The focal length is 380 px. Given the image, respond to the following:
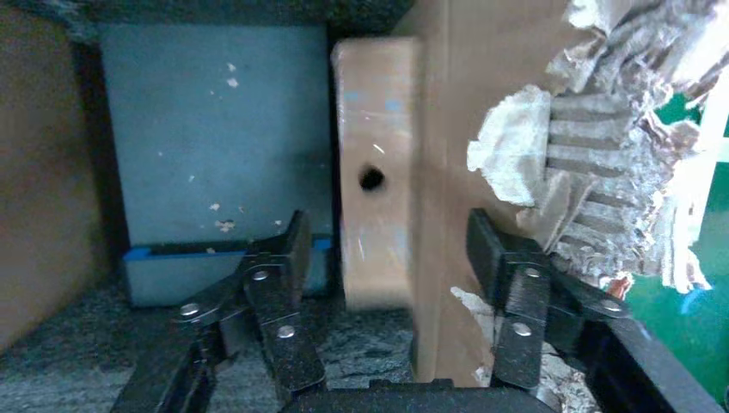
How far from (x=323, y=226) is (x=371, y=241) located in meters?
0.05

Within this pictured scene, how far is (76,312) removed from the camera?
250 mm

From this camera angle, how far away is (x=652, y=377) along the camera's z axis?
0.256 feet

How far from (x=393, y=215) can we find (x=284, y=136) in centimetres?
9.0

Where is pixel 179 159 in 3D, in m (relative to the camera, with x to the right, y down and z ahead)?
(-0.123, -0.034, 0.245)

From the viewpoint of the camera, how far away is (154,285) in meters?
0.26

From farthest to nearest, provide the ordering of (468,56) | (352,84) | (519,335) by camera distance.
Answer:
(352,84)
(468,56)
(519,335)

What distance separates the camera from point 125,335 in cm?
23.0

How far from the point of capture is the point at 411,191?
0.745 ft

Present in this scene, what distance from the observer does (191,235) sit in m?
0.26

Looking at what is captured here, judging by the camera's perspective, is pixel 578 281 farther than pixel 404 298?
No

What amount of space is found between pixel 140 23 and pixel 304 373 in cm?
24.2

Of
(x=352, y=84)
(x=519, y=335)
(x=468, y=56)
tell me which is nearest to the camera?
(x=519, y=335)

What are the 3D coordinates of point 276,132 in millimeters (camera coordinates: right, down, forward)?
(-60, -52, 248)

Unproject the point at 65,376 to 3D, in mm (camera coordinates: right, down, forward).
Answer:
(-162, 89, 199)

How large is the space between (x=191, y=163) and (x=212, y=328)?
0.587ft

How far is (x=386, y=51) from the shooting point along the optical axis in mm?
203

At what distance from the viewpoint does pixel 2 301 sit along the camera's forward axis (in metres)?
0.22

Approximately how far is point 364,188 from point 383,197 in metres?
0.01

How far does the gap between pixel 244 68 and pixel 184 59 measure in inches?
1.43

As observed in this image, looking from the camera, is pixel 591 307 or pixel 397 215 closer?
pixel 591 307

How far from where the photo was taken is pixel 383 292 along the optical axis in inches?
9.71

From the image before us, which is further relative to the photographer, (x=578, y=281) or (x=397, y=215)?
(x=397, y=215)
